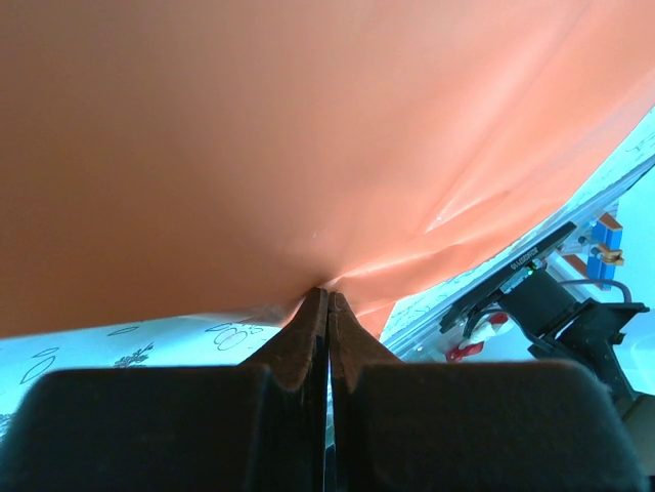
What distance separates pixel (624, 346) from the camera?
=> 0.341m
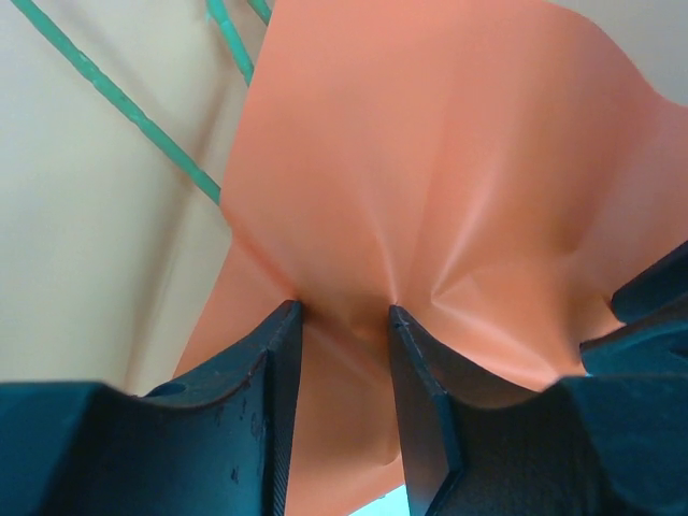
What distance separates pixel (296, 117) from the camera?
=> 0.148m
